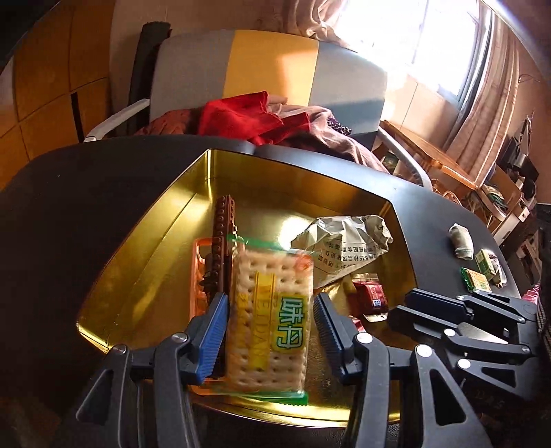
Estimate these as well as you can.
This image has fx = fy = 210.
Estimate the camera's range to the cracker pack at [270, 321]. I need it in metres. I'd estimate 0.109 m.
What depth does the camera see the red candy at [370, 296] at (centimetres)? The red candy at [370, 296] sits about 18.8 cm away.
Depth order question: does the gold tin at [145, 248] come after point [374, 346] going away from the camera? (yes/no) yes
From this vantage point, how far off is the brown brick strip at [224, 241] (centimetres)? 16.6 cm from the camera.
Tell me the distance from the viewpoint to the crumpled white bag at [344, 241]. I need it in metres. It's about 0.163 m away.
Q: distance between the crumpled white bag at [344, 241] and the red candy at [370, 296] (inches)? 2.8 in
